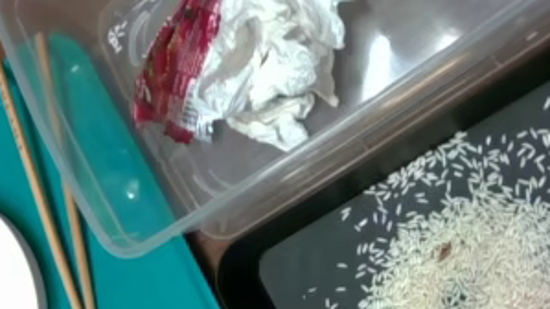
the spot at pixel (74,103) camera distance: 38.7 centimetres
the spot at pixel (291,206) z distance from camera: 36.9 centimetres
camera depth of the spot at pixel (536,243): 32.1 centimetres
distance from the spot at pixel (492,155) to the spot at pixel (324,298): 12.7 centimetres
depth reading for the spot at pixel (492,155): 33.3 centimetres
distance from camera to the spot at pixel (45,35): 35.2 centimetres
